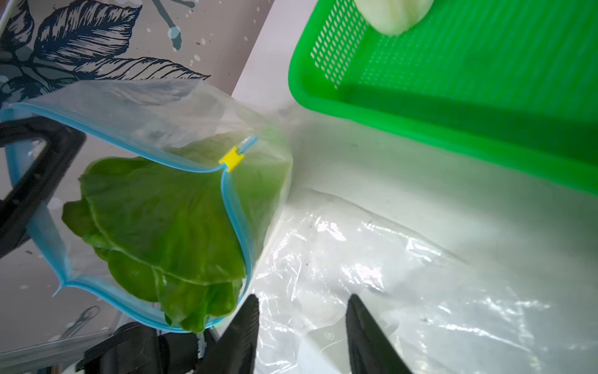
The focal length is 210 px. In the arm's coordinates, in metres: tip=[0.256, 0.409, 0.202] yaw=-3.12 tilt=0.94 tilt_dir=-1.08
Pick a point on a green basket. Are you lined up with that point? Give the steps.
Green basket: pixel (482, 84)
Where the gripper would land if it went straight down: (385, 281)
Error right in the image ≈ 0.132 m
Error up in the image ≈ 0.199 m
Image right, in the arm's axes = (cos(yaw), sin(yaw)) = (cos(-3.12), sin(-3.12)) = (-1.000, -0.022)
Image up, in the arm's axes = (-sin(yaw), cos(yaw)) = (0.022, -1.000)
Move = error right × image right + error up × image up = 0.132 × (-1.000, -0.022) + 0.199 × (0.022, -1.000) = (-0.128, -0.202) m
New position = tip + move = (0.256, 0.409) + (-0.128, -0.202) = (0.128, 0.207) m
Distance to move = √((-0.128)² + (-0.202)²) = 0.239 m
Lined up (within 0.02 m)? 0.239 ≥ 0.02, so no
